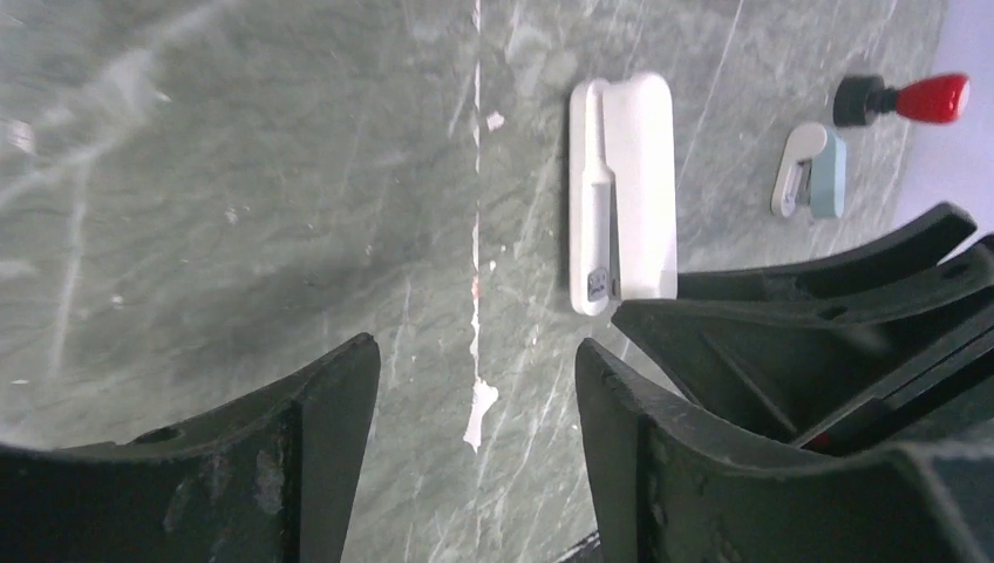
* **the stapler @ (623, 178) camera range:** 21.3 cm.
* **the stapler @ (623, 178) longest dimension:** 9.1 cm.
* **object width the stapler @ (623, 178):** 4.5 cm.
